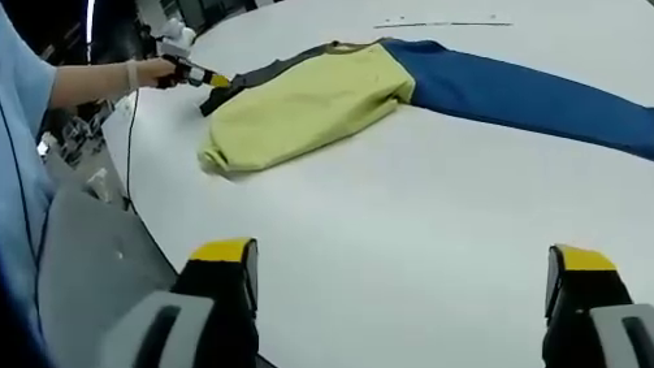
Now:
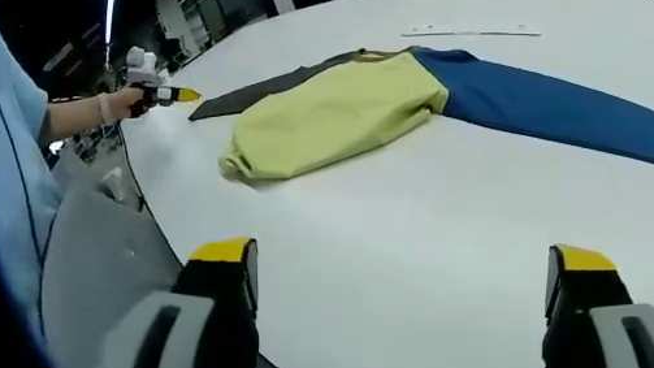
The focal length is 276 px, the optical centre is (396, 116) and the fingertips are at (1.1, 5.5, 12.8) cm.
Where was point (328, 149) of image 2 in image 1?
[299, 141]
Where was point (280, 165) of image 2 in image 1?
[254, 158]
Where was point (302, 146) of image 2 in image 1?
[274, 138]
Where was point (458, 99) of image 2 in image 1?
[425, 89]
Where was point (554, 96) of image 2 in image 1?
[522, 85]
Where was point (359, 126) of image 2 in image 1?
[329, 117]
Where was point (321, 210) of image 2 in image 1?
[294, 199]
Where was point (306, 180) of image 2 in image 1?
[279, 171]
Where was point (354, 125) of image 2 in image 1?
[324, 116]
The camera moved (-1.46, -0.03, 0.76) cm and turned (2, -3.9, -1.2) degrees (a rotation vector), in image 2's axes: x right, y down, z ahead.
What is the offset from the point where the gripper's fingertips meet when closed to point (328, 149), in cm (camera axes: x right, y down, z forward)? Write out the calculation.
Match in image 1: (299, 141)
Lens distortion: small
Without the rotation = (299, 141) rotated by (-2, 3.9, 1.2) degrees = (319, 148)
Parallax in x = 319 - 328 = -9 px, too small to triangulate
Depth ≈ 29.7 cm
Right of the camera ≈ -7.6 cm
Down from the camera ≈ 3.7 cm
Offset = (right, down, depth) - fingertips = (-7.6, 3.7, 29.7) - (1.1, 5.5, 12.8) = (-8.7, -1.8, 16.9) cm
Is that point where the fingertips would close? no
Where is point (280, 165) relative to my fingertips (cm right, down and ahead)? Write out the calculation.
Match in image 1: (254, 158)
Lens distortion: too large to triangulate
Depth ≈ 29.3 cm
Right of the camera ≈ -13.4 cm
Down from the camera ≈ 5.6 cm
Offset = (right, down, depth) - fingertips = (-13.4, 5.6, 29.3) - (1.1, 5.5, 12.8) = (-14.5, 0.1, 16.5) cm
Is that point where the fingertips would close? no
